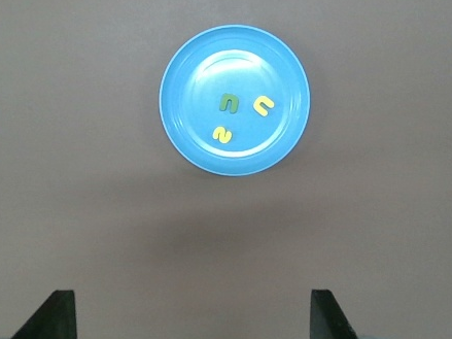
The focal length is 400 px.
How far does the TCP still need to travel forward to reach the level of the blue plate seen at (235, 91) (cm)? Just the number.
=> 38.5
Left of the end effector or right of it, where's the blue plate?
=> right
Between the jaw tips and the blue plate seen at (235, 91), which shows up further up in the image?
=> the blue plate seen at (235, 91)
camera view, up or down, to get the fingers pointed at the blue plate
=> up
